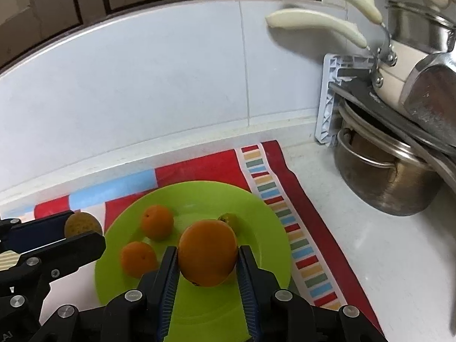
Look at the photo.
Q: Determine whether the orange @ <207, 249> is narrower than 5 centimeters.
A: Yes
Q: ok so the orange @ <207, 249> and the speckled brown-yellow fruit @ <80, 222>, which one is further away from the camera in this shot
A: Probably the speckled brown-yellow fruit.
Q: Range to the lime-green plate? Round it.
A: I'd say 20 centimeters.
